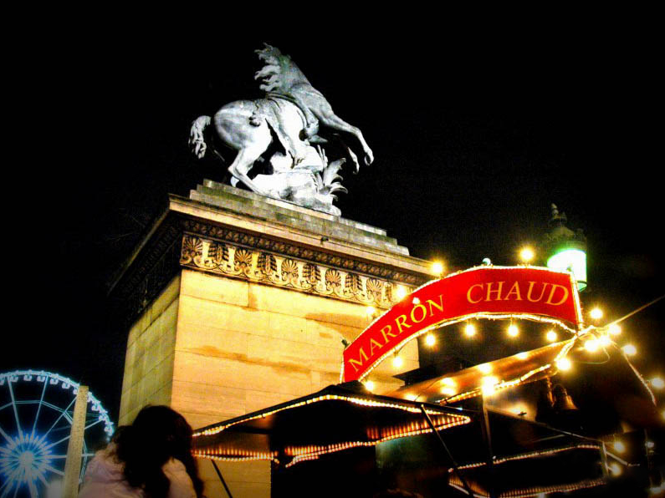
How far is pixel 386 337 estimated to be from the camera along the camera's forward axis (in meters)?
8.69

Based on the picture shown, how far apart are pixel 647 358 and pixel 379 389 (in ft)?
32.4

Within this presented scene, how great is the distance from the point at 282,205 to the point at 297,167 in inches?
62.0

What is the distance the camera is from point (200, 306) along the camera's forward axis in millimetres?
9401

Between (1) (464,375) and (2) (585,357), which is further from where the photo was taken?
(2) (585,357)

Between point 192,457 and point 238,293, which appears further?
point 238,293

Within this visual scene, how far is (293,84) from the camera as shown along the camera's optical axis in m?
14.1

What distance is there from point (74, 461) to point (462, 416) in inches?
235

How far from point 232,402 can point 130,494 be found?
16.6 feet

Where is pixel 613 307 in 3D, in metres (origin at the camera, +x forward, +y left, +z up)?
(16.66, -7.60, -1.59)

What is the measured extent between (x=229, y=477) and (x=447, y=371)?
3.66 metres

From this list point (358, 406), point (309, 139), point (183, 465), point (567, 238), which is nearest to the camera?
point (183, 465)

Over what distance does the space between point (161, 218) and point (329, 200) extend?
3.91m

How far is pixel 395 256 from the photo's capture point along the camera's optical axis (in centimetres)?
1162

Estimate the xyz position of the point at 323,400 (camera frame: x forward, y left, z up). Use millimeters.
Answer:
(6492, 98, -1602)

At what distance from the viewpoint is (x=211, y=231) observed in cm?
1003

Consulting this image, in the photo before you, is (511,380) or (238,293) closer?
(511,380)

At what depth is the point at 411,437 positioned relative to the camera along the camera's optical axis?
8.86 metres

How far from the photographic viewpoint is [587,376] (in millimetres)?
15174

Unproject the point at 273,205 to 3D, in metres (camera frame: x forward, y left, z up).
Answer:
(11.54, 1.10, 0.82)

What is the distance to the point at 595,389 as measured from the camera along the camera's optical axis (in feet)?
49.3

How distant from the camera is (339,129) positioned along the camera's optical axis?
13.8 m

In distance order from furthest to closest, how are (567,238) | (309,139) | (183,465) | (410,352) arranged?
(309,139)
(410,352)
(567,238)
(183,465)
